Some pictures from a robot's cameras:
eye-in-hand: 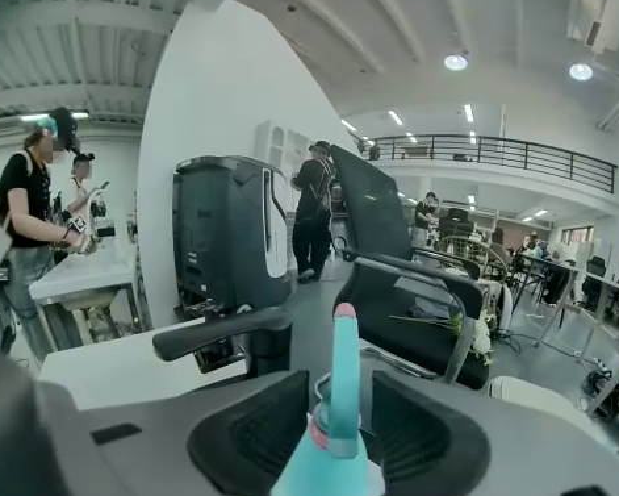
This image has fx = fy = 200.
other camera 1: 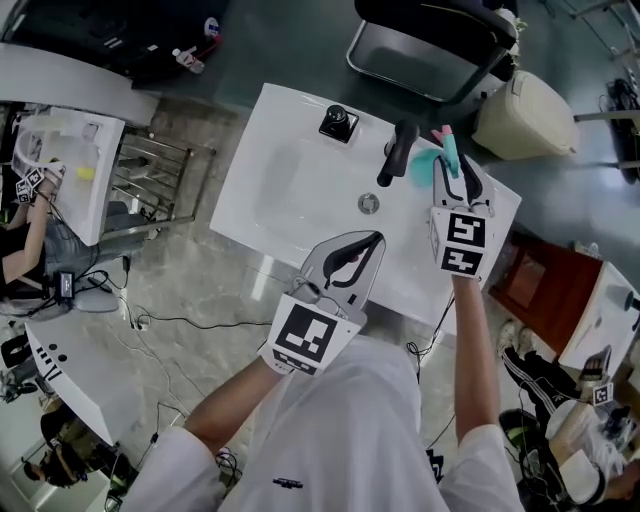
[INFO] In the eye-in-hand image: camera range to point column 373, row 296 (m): 0.734
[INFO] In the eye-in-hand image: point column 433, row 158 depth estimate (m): 4.655
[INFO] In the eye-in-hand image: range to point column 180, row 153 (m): 1.419
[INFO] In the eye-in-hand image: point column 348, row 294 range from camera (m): 0.590
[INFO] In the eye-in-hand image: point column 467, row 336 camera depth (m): 0.316
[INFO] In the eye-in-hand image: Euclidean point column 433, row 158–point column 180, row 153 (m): 5.648
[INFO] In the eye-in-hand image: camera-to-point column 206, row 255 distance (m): 1.177
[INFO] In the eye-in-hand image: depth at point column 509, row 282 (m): 2.314
